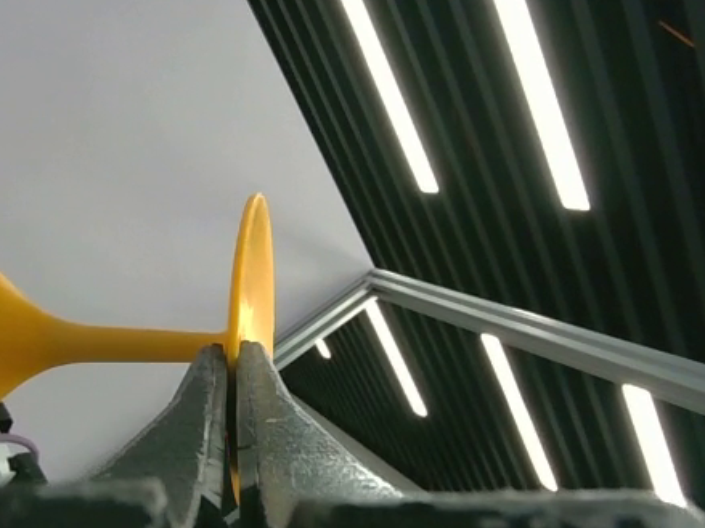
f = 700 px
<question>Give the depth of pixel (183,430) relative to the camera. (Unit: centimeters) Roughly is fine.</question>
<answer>9</answer>
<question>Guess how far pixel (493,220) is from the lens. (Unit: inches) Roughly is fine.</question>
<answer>108</answer>
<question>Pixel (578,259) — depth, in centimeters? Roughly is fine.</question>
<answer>250</answer>
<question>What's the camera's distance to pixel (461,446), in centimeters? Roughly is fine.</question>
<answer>412</answer>
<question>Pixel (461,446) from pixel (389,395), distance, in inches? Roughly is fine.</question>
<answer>20</answer>
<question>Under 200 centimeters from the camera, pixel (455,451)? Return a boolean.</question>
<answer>False</answer>
